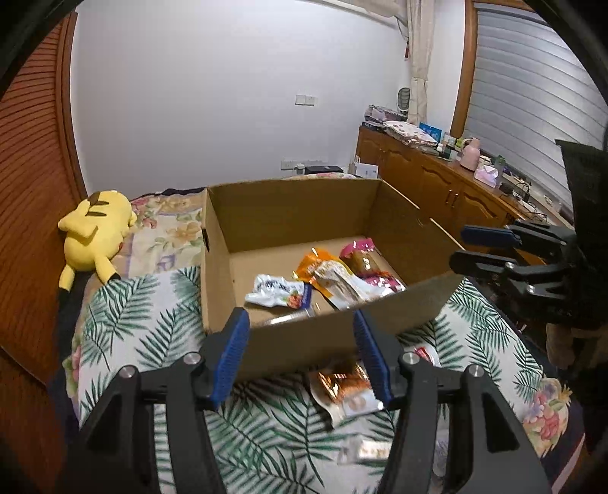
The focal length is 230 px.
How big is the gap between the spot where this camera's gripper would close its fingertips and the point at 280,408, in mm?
153

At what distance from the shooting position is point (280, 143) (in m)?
1.836

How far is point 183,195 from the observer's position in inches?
41.54

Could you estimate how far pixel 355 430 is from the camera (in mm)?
191

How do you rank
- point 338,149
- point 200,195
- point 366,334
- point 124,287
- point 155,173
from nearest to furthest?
1. point 366,334
2. point 124,287
3. point 200,195
4. point 155,173
5. point 338,149

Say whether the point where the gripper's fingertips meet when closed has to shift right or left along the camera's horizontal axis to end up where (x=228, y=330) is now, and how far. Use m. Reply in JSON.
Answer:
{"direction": "left", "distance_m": 0.033}

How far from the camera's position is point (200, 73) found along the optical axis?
47.15 inches

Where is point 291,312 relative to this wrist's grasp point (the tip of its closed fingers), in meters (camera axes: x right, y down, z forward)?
(-0.015, 0.045, 0.171)

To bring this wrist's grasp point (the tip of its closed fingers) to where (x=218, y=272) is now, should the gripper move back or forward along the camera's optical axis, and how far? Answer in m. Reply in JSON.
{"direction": "forward", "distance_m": 0.118}

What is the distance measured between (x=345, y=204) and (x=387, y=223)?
84 millimetres

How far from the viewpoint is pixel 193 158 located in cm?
161.6

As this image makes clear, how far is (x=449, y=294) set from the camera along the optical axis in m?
0.265

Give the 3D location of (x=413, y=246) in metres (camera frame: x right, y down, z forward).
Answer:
(0.176, -0.010, 0.343)

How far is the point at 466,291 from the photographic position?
14.47 inches

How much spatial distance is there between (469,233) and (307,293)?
0.713 feet

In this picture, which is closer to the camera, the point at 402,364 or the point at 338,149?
the point at 402,364

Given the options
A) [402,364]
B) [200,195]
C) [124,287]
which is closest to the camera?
[402,364]

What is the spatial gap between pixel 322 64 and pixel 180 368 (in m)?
2.124

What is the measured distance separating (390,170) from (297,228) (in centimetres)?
166.6

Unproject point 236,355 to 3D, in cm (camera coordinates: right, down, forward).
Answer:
(-2.9, 4.5, 9.2)

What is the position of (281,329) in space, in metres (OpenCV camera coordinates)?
(-0.015, 0.056, 0.162)

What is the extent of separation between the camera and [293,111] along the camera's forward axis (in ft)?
5.524

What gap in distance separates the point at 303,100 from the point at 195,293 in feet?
6.165

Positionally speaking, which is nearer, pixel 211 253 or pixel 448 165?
pixel 211 253

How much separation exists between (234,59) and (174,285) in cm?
174.9

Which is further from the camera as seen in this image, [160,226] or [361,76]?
[361,76]

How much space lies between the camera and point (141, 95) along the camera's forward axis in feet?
3.592
